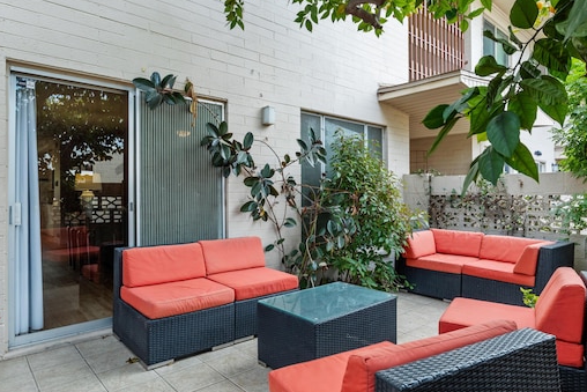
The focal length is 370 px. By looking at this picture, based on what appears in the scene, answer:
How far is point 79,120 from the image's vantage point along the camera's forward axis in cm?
353

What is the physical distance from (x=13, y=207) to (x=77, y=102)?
3.67 feet

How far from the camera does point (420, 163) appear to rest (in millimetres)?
9522

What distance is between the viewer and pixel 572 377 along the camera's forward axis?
2.01 meters

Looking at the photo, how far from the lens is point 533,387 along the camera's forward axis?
1334 millimetres

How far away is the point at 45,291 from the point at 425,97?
5567mm

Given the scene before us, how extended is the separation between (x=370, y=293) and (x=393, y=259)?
269 cm

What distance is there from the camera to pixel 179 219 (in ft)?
13.3

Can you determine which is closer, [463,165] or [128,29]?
[128,29]

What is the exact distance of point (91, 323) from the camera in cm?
351

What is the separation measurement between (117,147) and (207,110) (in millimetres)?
1108

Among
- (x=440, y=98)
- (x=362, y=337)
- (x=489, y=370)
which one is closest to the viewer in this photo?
(x=489, y=370)

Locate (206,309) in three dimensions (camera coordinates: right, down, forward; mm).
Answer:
(-736, 955, 3087)

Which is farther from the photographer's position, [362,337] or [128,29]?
[128,29]

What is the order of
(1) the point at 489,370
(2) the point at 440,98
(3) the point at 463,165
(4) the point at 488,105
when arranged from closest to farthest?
(4) the point at 488,105 < (1) the point at 489,370 < (2) the point at 440,98 < (3) the point at 463,165

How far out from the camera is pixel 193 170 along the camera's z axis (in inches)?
165

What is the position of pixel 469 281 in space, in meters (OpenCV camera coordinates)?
(2.13, 1.04, 4.55)

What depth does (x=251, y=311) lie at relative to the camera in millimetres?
3401

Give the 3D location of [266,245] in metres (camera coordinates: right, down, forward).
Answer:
(-0.35, 0.64, 4.77)

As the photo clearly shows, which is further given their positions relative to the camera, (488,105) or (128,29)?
(128,29)

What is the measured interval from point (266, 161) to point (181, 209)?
1.26 m

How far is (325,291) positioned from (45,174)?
271cm

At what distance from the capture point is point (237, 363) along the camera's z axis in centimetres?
293
